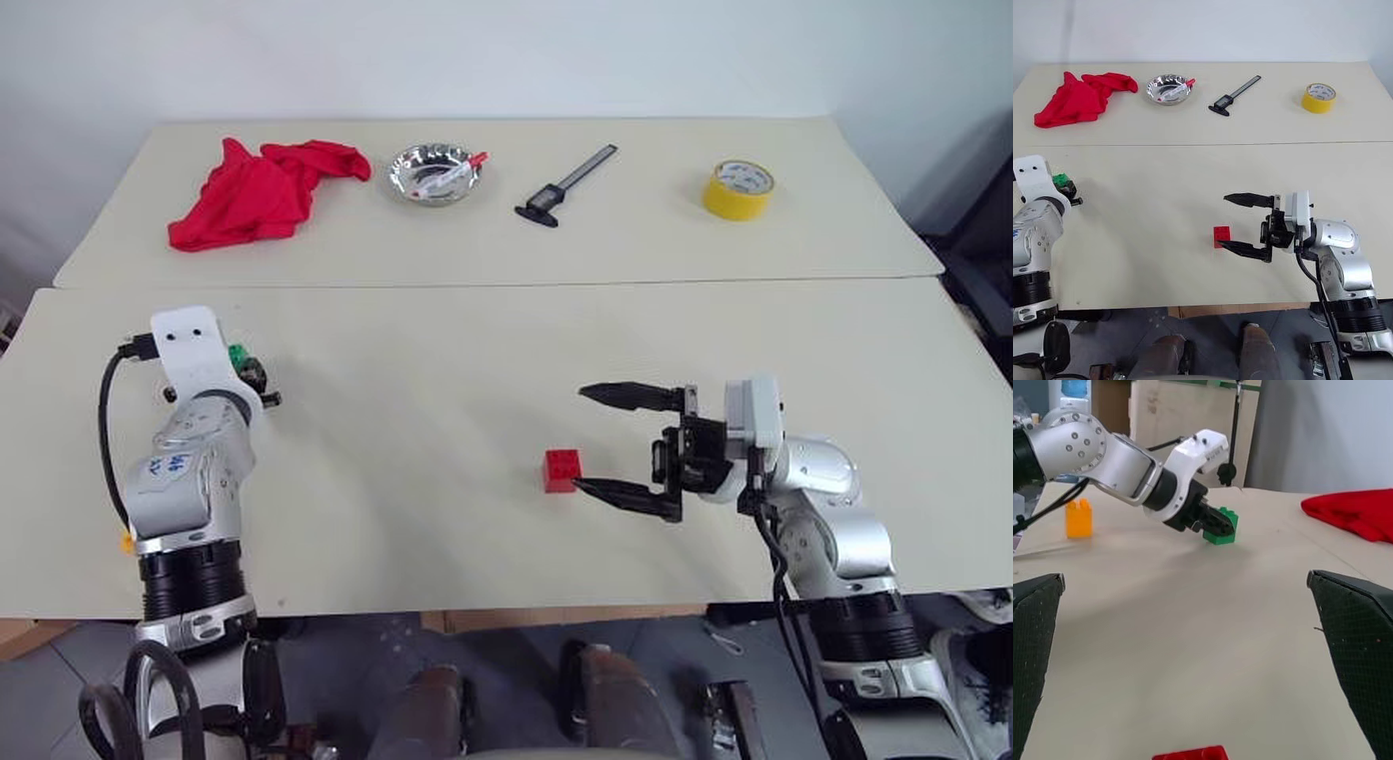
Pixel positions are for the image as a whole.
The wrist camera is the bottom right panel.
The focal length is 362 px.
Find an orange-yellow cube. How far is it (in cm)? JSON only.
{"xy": [1079, 517], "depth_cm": 45.1}
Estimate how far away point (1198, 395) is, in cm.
116.3
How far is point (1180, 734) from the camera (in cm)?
19.9
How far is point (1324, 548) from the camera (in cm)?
50.1
